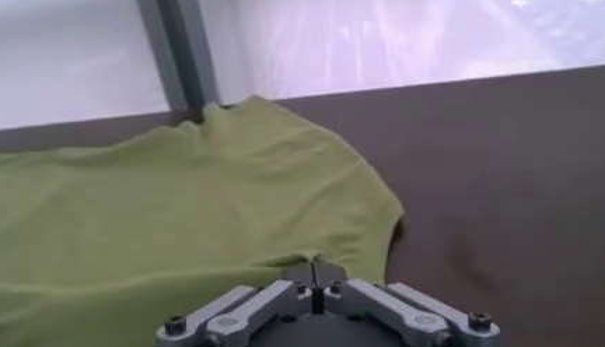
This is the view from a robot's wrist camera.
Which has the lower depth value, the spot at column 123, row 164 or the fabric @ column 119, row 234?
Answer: The fabric @ column 119, row 234 is closest.
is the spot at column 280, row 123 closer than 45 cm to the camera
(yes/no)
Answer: No.
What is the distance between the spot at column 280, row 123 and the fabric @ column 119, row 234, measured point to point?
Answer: Just about 24.8 cm.
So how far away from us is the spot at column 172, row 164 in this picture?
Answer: Approximately 56.0 cm.
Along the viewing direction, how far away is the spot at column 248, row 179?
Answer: Estimated at 51.9 cm.
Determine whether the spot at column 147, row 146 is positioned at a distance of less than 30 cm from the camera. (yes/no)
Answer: No.
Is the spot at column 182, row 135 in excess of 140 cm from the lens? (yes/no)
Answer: No.
